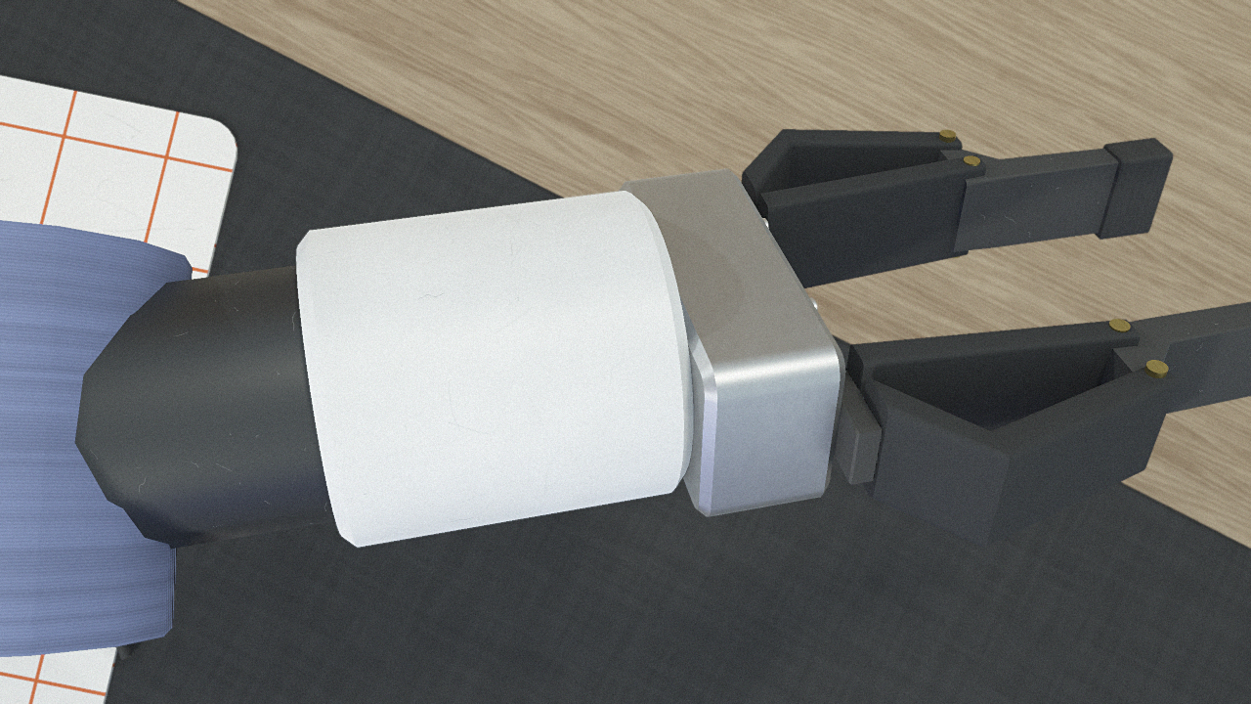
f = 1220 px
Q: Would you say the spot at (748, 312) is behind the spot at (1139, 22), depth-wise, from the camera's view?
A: No.
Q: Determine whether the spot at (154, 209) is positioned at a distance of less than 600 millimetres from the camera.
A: Yes.
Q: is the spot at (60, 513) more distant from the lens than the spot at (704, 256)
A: No.
